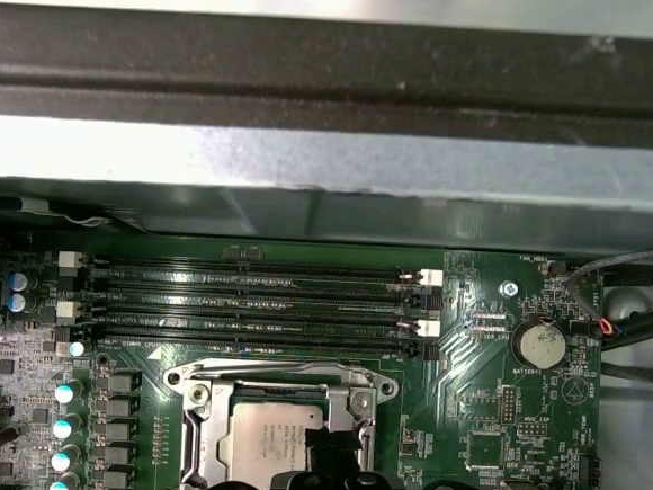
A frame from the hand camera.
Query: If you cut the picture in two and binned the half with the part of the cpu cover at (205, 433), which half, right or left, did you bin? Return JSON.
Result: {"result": "left"}
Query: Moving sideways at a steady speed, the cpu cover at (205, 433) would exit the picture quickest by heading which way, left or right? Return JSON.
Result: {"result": "left"}
